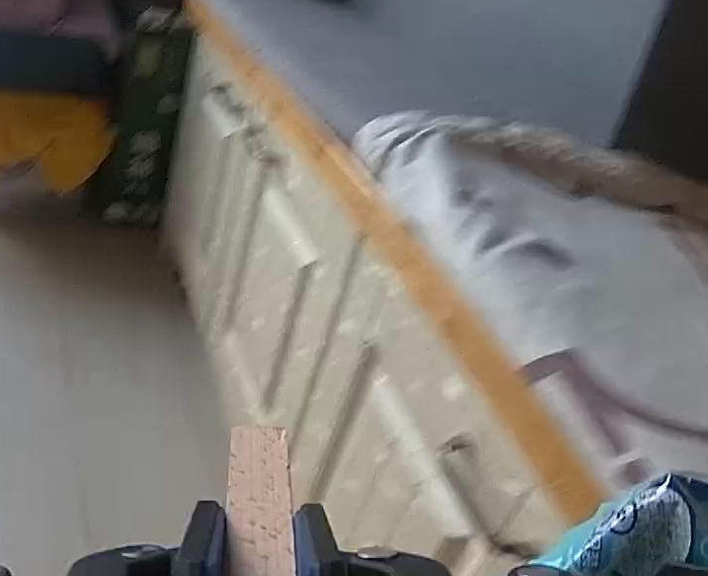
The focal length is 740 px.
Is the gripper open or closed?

It is closed around a flat, pinkish piece.

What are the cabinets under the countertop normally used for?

Storing things.

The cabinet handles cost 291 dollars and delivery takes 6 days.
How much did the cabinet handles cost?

291 dollars.

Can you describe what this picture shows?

A gripper holds a pinkish, speckled flat piece near a cream cabinet with a wood-edged grey top, on which lie a crumpled whitish cloth and a shiny blue packet.

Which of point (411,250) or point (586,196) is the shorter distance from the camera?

point (411,250)

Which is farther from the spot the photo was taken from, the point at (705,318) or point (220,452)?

point (220,452)

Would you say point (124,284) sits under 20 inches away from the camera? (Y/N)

N

